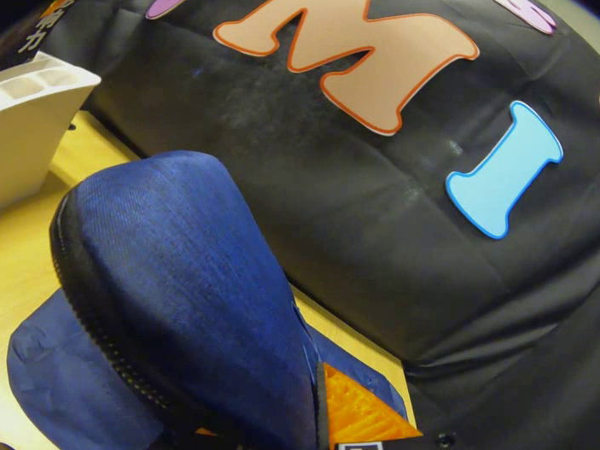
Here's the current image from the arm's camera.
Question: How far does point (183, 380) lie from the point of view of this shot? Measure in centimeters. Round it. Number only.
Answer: 6

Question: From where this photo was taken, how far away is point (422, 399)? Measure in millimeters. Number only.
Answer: 560

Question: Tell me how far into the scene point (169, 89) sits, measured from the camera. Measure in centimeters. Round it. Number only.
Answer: 40

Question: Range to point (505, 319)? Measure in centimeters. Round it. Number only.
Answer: 45

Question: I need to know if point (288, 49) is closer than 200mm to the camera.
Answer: No

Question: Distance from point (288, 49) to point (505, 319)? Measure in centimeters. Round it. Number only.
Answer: 74

